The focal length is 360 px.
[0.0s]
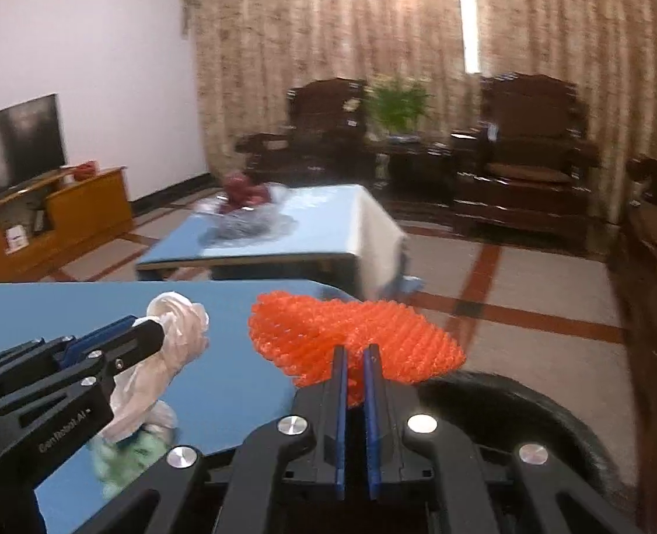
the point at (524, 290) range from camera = 1.40 m
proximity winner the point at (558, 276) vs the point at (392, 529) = The point at (392, 529)
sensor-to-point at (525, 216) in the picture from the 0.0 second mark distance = 1.70 m
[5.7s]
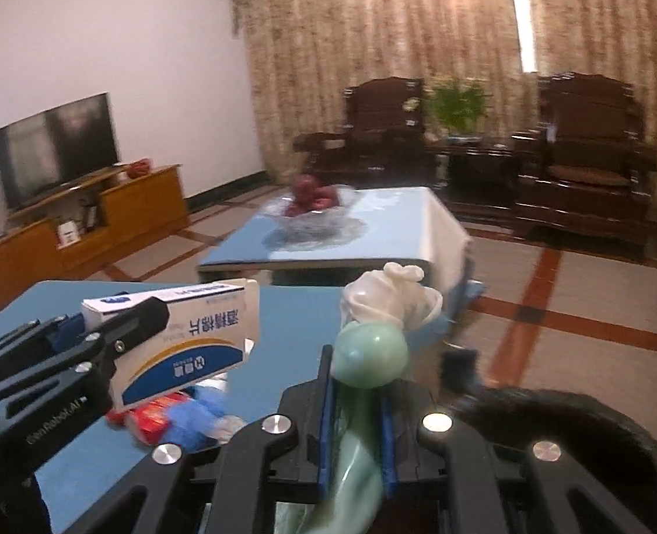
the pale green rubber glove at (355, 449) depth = 0.09 m
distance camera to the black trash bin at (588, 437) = 0.26 m
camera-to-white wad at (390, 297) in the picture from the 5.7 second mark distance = 0.13 m
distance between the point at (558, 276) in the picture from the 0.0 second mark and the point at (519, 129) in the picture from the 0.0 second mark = 1.12 m
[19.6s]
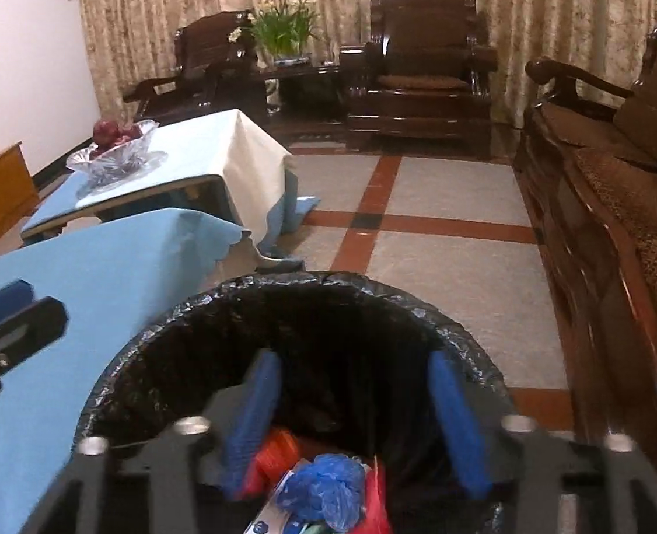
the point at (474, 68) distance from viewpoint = 1.55 m
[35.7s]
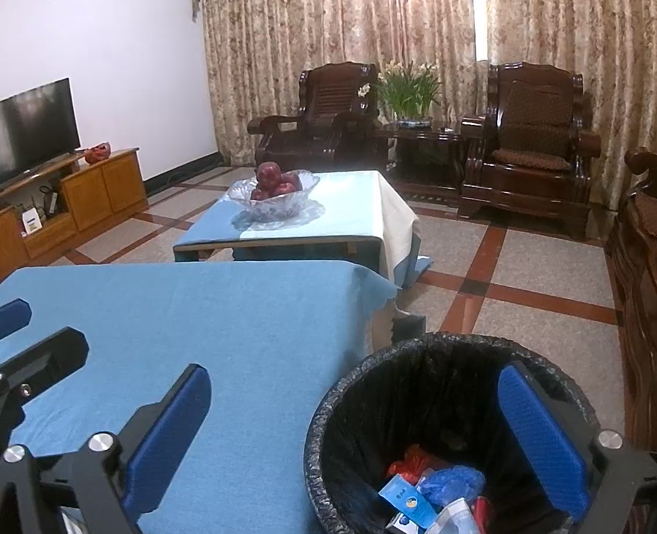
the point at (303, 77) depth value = 2.88 m
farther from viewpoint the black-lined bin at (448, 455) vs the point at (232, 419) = The black-lined bin at (448, 455)
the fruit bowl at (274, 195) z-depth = 0.98 m
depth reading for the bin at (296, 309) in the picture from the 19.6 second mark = 0.33 m
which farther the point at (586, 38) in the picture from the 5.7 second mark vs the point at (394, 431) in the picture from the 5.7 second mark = The point at (586, 38) in the picture from the 5.7 second mark
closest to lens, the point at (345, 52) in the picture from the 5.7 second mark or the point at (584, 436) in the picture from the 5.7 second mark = The point at (584, 436) in the picture from the 5.7 second mark
